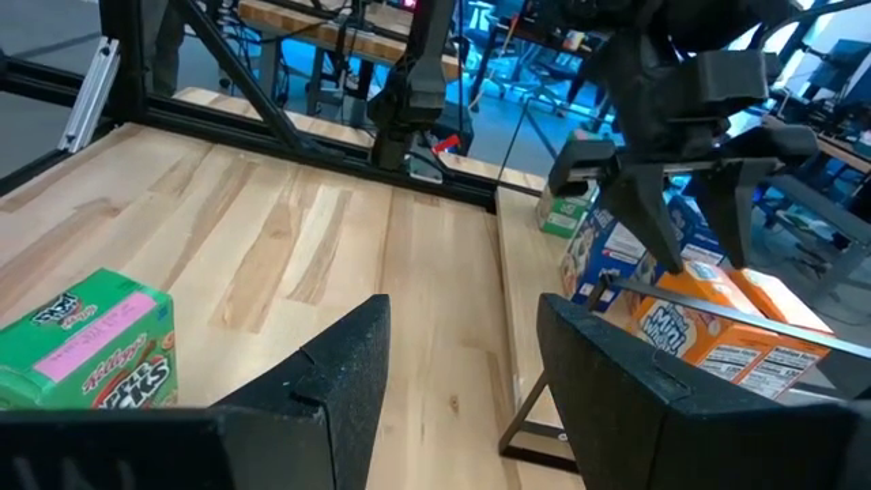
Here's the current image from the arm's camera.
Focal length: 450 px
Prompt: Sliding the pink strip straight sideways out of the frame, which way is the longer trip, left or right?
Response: right

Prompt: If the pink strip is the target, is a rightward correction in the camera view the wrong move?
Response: yes

